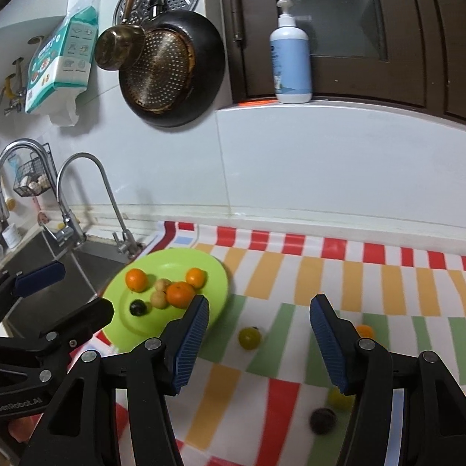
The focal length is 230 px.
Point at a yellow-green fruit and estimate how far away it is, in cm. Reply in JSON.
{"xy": [249, 337], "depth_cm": 25.4}
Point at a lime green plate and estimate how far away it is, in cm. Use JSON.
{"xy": [215, 276], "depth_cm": 35.0}
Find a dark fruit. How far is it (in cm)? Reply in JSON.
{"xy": [322, 420], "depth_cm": 16.1}
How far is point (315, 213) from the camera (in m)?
0.404
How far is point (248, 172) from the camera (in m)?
0.394
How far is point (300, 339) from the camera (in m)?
0.267
